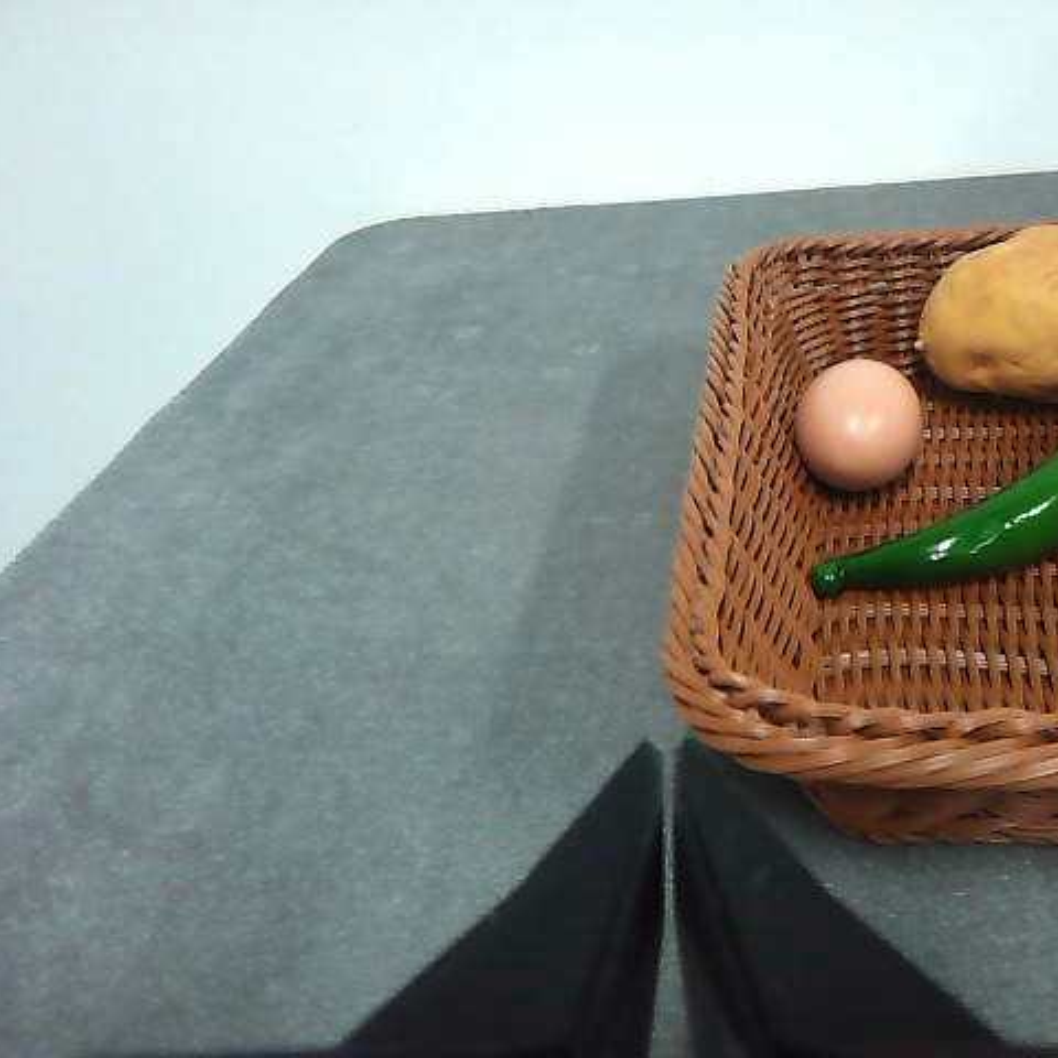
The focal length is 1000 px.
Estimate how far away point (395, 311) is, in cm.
57.9
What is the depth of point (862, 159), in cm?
68.9
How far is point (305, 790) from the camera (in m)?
0.28
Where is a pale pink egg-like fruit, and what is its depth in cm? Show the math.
Position in the image: (856, 422)
Edge pixels: (858, 360), (858, 490)
Apparent span = 490 - 360 = 130 px
Real span ≈ 4.6 cm
Distance = focal length * real span / apparent span = 1000 * 4.6 / 130 = 35.4 cm
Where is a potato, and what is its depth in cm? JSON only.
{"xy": [1050, 309], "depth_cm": 35.4}
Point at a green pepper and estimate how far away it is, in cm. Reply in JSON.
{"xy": [1028, 499], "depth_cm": 30.2}
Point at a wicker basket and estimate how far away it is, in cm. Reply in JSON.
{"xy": [785, 730], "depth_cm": 19.8}
